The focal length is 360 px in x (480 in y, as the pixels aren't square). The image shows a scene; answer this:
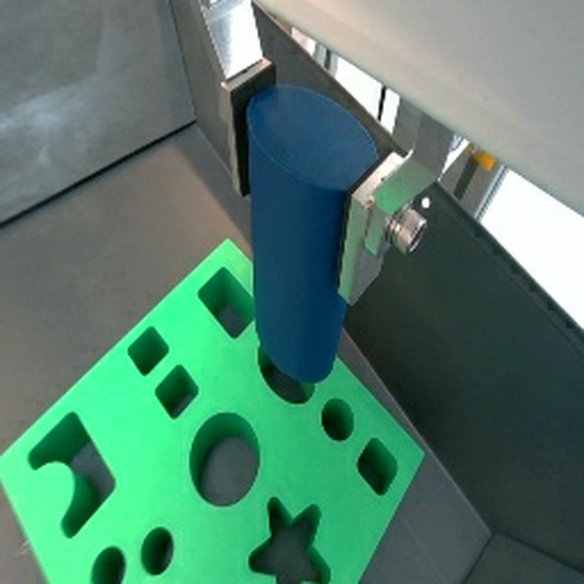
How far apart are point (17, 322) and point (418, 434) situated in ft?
1.332

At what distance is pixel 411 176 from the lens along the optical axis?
10.7 cm

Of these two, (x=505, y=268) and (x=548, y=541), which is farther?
(x=548, y=541)

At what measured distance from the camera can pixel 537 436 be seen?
0.257m

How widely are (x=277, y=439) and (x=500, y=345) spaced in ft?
0.576

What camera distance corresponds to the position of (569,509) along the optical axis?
252 millimetres

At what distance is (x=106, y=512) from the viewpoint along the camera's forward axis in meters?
0.248

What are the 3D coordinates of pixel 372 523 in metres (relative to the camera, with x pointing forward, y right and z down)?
(0.256, 0.063, 0.126)

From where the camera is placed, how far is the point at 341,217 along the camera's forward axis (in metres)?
0.130

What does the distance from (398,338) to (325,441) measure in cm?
10.5

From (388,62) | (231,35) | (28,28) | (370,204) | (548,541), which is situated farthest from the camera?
(28,28)

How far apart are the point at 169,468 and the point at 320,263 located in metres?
0.188

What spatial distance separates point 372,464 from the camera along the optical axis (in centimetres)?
31.1

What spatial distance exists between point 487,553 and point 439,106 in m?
0.322

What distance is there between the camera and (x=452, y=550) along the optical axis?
29.6 centimetres

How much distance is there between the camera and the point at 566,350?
0.229m

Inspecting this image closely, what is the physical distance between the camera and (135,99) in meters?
0.458

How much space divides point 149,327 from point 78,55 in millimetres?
295

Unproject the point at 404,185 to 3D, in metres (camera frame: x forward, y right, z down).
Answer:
(0.109, 0.037, -0.025)

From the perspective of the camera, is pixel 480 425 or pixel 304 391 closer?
pixel 480 425

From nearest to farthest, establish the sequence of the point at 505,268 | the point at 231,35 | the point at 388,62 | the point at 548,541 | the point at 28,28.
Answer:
the point at 388,62
the point at 231,35
the point at 505,268
the point at 548,541
the point at 28,28

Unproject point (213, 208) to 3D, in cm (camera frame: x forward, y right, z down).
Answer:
(43.5, -8.8, -7.6)

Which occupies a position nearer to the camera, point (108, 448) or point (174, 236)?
point (108, 448)
